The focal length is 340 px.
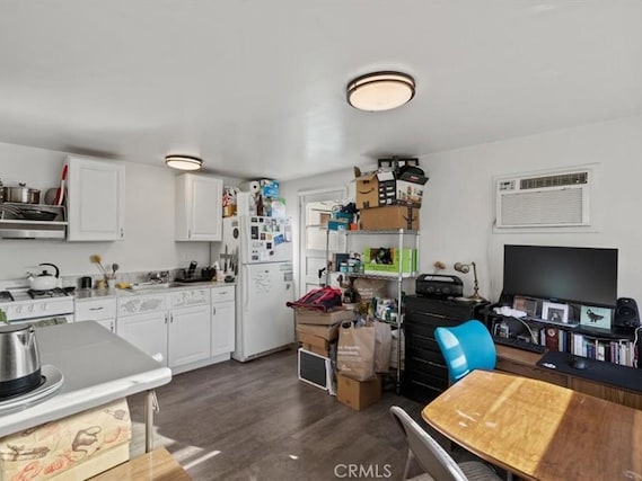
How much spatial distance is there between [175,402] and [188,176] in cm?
248

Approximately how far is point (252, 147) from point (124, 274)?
2092mm

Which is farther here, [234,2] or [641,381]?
[641,381]

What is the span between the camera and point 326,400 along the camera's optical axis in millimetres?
3050

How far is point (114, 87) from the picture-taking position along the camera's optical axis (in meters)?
1.93

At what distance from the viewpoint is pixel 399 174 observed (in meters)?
3.23

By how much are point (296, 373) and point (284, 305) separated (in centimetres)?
98

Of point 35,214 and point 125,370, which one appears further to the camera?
point 35,214

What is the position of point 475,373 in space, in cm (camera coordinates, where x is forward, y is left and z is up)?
(195, -86, -74)

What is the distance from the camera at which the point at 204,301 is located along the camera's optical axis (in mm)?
3834

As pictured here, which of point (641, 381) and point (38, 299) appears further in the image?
point (38, 299)

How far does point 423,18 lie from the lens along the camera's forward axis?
54.1 inches

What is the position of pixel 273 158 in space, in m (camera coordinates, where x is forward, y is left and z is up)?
(3.57, 0.50, 0.86)

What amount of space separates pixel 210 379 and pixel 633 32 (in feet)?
12.9

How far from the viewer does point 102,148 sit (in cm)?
319

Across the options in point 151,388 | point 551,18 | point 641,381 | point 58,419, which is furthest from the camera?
point 641,381

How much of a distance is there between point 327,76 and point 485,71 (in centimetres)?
81

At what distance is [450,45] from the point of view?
61.6 inches

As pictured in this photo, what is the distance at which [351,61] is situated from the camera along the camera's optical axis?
1.68m

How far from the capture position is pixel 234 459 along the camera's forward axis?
223 centimetres

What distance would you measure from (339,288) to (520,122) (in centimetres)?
233

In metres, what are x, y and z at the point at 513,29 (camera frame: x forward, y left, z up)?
(1.46, -0.80, 0.88)

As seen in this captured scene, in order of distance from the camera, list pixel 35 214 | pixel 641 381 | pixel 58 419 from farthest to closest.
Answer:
pixel 35 214, pixel 641 381, pixel 58 419
